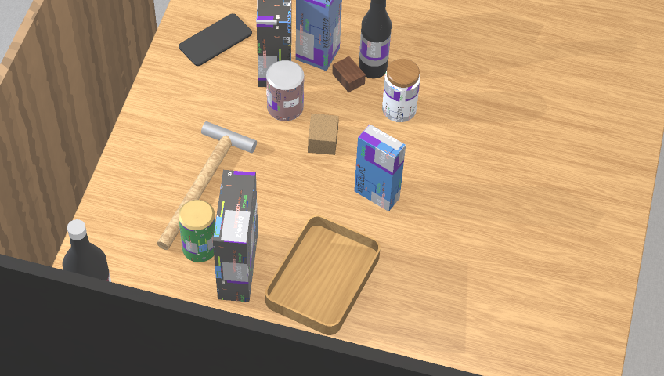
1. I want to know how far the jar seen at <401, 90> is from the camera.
2.8 meters
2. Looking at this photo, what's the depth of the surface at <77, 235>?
2.3 meters
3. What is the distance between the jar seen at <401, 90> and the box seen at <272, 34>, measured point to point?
0.3 meters
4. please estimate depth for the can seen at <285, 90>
2.8 meters
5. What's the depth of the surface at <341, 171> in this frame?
2.8 meters
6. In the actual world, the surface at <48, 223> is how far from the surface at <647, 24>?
1.4 meters
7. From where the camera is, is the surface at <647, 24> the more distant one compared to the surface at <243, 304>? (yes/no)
yes
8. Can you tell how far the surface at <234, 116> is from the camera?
2.9 meters
